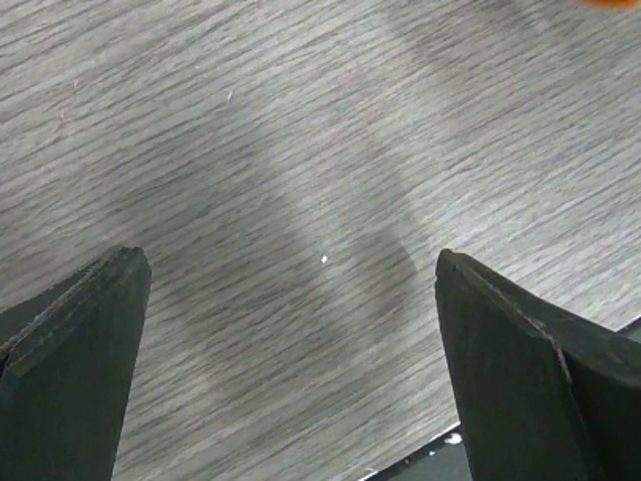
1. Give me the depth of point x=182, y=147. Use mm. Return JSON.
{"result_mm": 152}
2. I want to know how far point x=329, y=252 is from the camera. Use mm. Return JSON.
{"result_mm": 161}
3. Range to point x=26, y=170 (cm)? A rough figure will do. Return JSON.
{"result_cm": 15}
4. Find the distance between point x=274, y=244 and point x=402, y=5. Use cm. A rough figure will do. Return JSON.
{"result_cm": 7}
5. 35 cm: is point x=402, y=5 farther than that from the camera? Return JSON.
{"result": false}
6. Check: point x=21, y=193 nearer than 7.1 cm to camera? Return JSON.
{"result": false}
